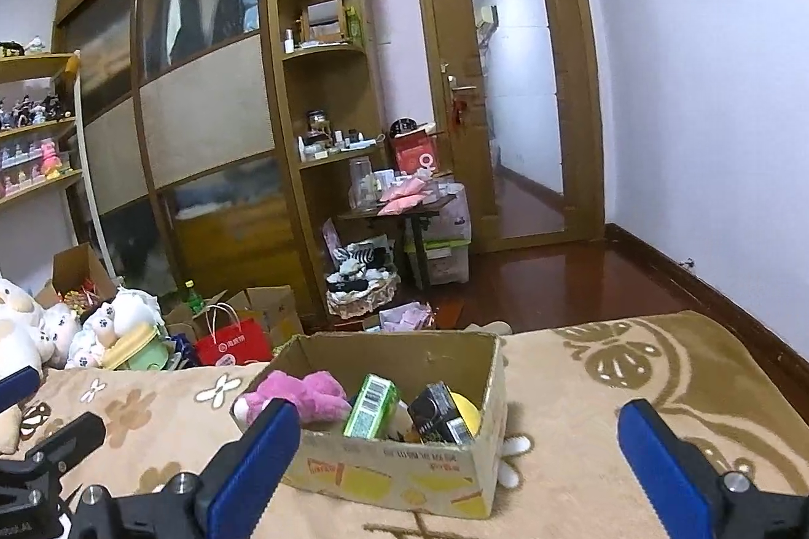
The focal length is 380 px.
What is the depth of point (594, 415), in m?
0.388
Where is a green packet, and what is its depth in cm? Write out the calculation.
Pixel: (373, 407)
Edge pixels: (353, 402), (389, 418)
Span in the image = √((389 − 353)² + (418 − 402)²) = 39 px
Actual span ≈ 3.3 cm
Depth = focal length × actual span ÷ span in the image = 380 × 3.3 ÷ 39 = 32.2 cm
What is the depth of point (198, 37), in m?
1.001
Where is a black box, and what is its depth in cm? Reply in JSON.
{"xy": [440, 414], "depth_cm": 27.7}
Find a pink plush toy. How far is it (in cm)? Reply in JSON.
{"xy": [305, 392], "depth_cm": 31.2}
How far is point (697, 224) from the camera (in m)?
1.344
